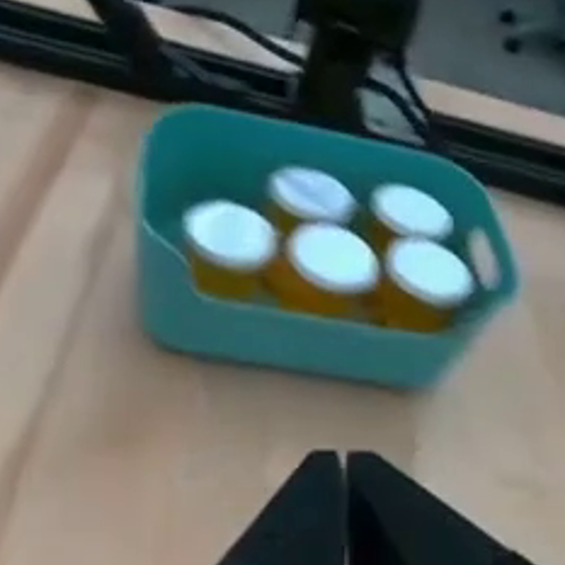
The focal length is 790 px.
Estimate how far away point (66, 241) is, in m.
0.47
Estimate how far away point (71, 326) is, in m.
0.42
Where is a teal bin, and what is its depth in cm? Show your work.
Position in the image: (214, 151)
Edge pixels: (140, 220), (518, 283)
Apparent size = √((518 − 140)² + (283 − 220)²) = 383 px
Real size ≈ 21.7 cm
Depth = focal length × real size / apparent size = 790 × 21.7 / 383 = 44.8 cm
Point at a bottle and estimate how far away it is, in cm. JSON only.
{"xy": [229, 234], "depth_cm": 39.4}
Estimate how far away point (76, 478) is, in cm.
35.1
